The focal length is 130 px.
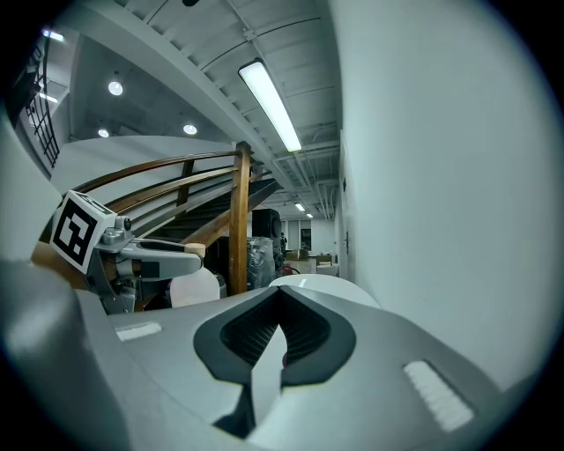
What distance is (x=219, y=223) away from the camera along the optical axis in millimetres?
1292

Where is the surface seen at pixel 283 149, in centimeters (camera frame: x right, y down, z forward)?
(3.3, -119.0, 195.6)

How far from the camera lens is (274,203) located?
354.2 centimetres

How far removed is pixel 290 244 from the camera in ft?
13.739

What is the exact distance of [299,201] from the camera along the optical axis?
11.481 feet

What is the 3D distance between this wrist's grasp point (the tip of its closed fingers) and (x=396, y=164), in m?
0.485

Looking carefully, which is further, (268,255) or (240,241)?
(268,255)

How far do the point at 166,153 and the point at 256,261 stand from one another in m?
2.316

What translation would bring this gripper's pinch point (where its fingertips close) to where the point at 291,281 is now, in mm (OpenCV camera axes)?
(76, 335, 780)

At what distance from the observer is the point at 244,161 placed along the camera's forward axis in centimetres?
146.5

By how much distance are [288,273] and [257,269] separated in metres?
0.894

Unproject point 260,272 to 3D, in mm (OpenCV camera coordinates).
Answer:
(-280, 643, 1754)

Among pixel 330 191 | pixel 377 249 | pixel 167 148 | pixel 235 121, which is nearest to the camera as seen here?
pixel 377 249

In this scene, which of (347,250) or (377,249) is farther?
(347,250)

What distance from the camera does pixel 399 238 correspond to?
344mm

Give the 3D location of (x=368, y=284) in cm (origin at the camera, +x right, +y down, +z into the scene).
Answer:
(49.4, 33.8, 64.7)

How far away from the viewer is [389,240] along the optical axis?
41.7 cm

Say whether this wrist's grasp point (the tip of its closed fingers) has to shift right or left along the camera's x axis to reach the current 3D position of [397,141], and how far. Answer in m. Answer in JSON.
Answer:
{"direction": "right", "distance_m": 0.345}

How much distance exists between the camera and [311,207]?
146.97 inches

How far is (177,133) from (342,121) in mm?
2605

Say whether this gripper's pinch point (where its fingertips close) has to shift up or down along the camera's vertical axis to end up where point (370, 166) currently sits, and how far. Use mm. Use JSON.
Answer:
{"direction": "up", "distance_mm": 341}

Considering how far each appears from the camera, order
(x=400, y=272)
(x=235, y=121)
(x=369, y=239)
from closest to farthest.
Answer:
1. (x=400, y=272)
2. (x=369, y=239)
3. (x=235, y=121)

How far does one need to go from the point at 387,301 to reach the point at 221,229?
1.387m

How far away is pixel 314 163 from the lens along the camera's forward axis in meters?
2.086

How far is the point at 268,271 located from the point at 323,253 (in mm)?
2590

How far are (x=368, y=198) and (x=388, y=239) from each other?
1.005 ft
